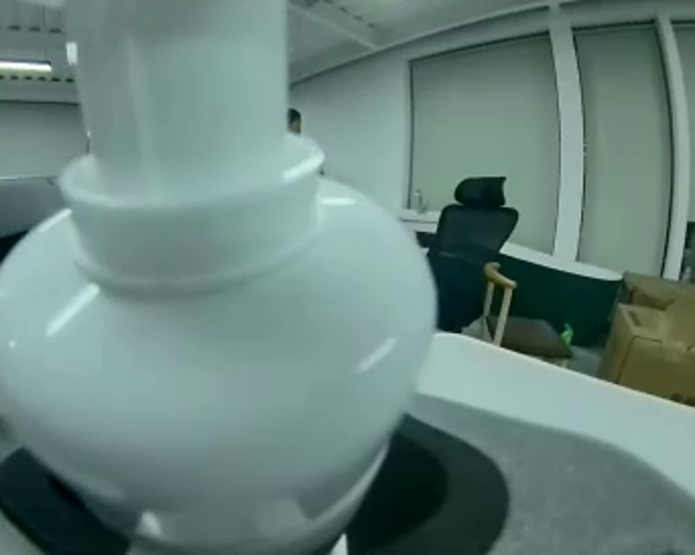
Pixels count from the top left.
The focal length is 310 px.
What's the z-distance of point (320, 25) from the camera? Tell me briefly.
Seen from the camera, point (320, 25) lies at a depth of 287 cm.
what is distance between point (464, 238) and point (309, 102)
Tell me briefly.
The real-world distance between point (464, 238) and point (309, 102) is approximately 352 cm.
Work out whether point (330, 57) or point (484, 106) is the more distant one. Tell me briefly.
Seen from the camera, of point (330, 57) and point (484, 106) the further one is point (330, 57).
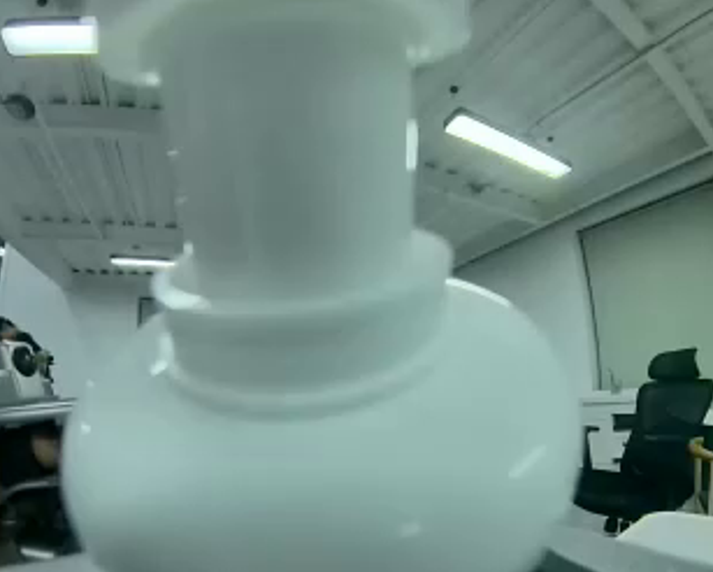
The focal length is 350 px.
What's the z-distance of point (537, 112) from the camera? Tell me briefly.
Seen from the camera, point (537, 112) lies at a depth of 239 cm.
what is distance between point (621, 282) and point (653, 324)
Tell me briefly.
The real-world distance between point (621, 282) and point (653, 324) is approximately 55 cm.
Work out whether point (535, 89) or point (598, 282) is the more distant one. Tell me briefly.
Seen from the camera, of point (535, 89) and point (598, 282) the further one is point (598, 282).
